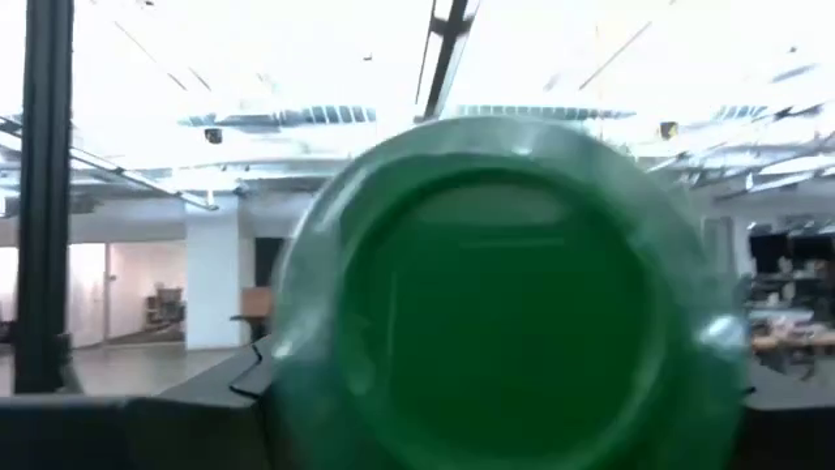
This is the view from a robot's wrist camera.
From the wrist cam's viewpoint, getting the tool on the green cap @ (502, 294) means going up.
